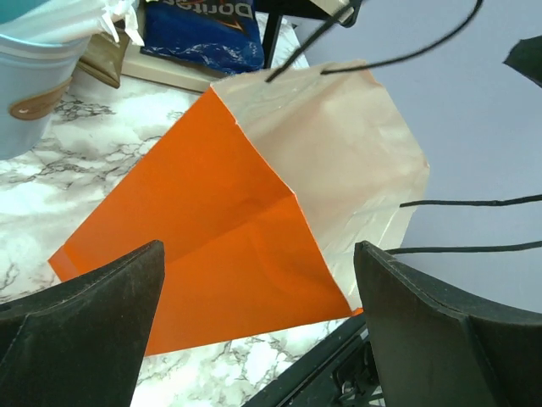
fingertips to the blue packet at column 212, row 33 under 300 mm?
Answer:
Nope.
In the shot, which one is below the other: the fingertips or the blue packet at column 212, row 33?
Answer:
The fingertips.
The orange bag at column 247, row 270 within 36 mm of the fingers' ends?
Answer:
Yep.
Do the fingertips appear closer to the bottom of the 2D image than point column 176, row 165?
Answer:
Yep.
